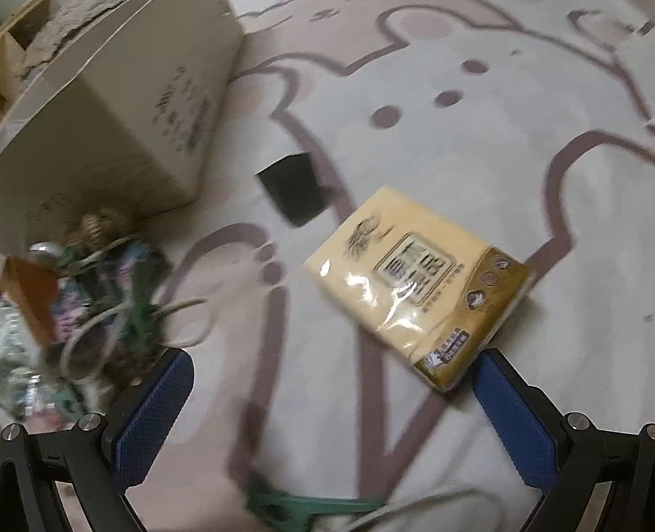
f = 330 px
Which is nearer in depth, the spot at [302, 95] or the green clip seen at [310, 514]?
the green clip seen at [310, 514]
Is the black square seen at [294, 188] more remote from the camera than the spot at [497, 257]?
yes
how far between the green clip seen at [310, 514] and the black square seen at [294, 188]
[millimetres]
around 148mm
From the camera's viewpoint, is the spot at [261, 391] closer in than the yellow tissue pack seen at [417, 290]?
no
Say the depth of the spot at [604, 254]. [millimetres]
around 114mm
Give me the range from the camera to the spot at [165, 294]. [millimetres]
around 176mm
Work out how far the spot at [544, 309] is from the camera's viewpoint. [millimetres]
around 114mm
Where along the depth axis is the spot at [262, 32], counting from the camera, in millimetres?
around 299mm
